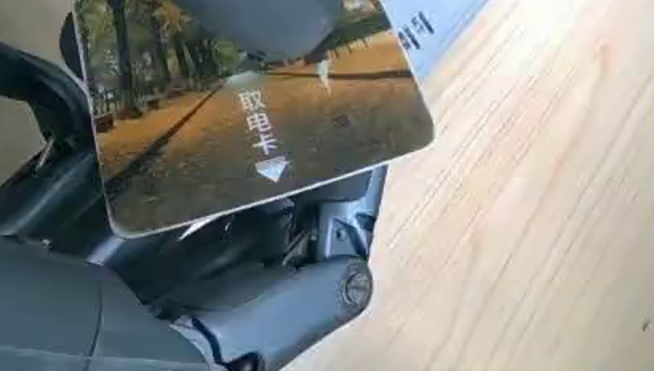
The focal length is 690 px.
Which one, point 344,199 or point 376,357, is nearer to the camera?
point 344,199

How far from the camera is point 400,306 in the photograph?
240 mm

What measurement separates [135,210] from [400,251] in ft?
0.450

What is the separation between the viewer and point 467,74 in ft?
0.863

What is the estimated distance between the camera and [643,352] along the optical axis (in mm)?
336

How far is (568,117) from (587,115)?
1.4 centimetres

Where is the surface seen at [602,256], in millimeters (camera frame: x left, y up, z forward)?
(-124, -32, 315)

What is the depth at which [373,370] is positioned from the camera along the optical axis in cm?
23.3

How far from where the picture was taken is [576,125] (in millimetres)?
305

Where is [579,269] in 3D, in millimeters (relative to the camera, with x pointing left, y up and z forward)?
(-110, -36, 304)

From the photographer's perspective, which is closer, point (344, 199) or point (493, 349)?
point (344, 199)

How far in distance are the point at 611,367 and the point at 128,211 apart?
0.271m

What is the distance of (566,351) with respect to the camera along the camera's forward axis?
299mm

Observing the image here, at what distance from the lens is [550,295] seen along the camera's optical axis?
29.1 centimetres

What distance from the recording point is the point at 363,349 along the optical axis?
23.0 centimetres

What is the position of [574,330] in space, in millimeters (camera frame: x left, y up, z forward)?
(-106, -62, 302)

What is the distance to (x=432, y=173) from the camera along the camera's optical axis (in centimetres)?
25.1

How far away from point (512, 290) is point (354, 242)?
15.8 cm

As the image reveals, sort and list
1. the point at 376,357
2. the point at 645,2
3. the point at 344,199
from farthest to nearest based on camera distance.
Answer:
the point at 645,2
the point at 376,357
the point at 344,199

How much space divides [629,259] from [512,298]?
0.087 m

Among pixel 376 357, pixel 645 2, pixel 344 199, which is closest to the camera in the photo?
pixel 344 199

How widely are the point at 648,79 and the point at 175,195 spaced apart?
29.7cm

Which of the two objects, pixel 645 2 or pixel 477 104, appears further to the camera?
pixel 645 2
